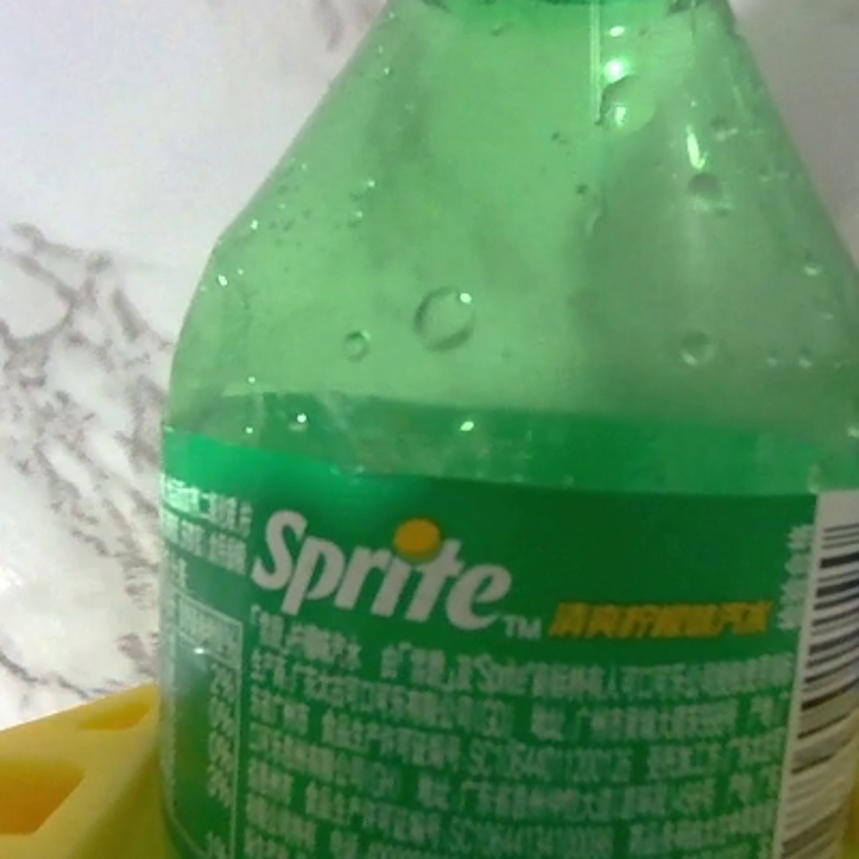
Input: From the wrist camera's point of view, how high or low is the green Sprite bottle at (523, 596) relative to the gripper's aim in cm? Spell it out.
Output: Four centimetres up
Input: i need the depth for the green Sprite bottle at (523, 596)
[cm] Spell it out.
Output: Five centimetres
